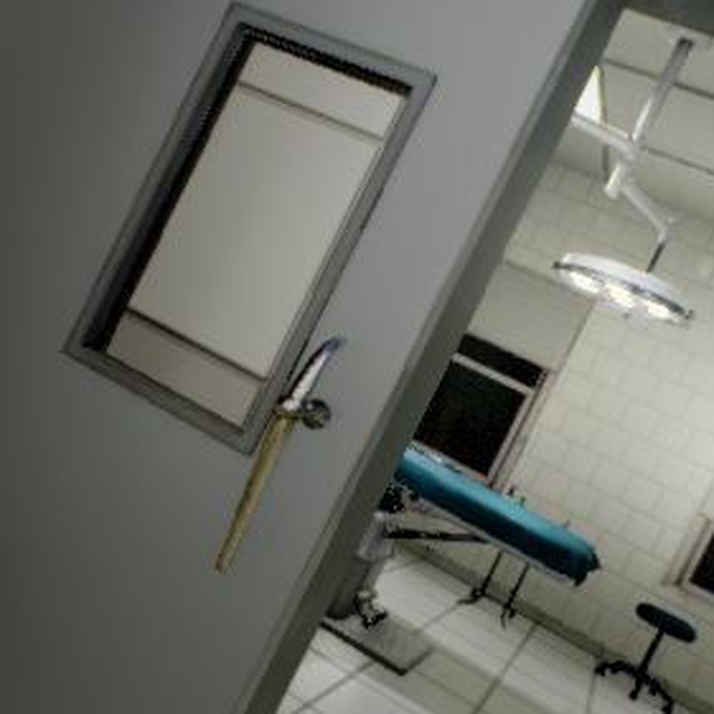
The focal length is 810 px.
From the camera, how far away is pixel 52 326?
1615 millimetres

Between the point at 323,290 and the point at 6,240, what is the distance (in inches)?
27.5

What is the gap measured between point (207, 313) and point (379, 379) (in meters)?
0.41

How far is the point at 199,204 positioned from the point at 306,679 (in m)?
2.18

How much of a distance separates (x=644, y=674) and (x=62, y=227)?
507 cm

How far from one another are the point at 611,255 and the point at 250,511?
5523 mm

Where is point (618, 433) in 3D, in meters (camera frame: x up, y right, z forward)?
(-0.59, 2.00, 6.05)

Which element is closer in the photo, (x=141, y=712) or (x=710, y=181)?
(x=141, y=712)

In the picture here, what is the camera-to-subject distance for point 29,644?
59.9 inches

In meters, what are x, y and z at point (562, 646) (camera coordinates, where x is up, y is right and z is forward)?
(-2.09, 1.49, 5.67)

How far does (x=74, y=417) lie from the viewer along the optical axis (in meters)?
1.57

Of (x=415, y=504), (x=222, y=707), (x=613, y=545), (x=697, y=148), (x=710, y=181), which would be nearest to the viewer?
(x=222, y=707)

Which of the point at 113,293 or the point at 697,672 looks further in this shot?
the point at 697,672

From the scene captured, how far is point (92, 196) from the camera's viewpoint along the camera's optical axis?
5.35ft

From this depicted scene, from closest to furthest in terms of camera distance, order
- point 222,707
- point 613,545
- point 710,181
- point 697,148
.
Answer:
point 222,707 < point 697,148 < point 710,181 < point 613,545

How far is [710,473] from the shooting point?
580 centimetres

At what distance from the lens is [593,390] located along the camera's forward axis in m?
6.16

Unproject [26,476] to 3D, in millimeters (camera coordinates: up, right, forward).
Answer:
(-231, -624, 1581)

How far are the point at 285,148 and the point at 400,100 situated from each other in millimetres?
239

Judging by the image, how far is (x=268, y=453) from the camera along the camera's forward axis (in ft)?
4.24

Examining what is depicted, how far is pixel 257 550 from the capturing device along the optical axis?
55.3 inches

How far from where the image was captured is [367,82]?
1.54m

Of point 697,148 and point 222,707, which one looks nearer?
point 222,707
